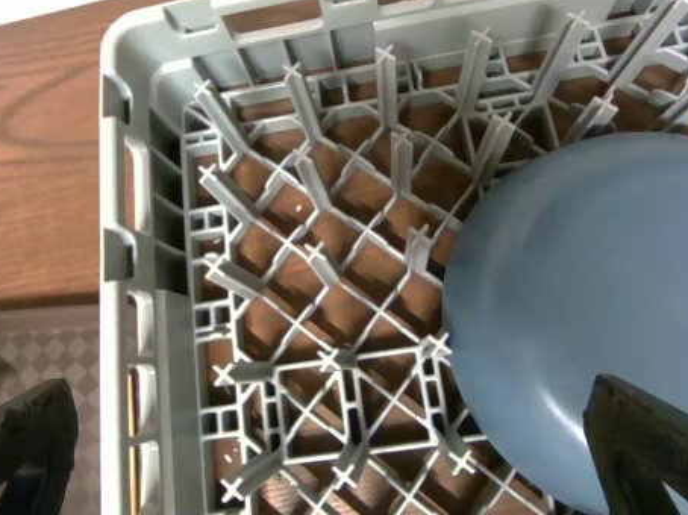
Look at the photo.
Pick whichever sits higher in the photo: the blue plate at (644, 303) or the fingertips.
The blue plate at (644, 303).

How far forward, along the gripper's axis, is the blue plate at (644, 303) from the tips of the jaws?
4.4 inches.

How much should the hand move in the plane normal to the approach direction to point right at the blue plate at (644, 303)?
Right 5.3 inches and down 1.7 inches.

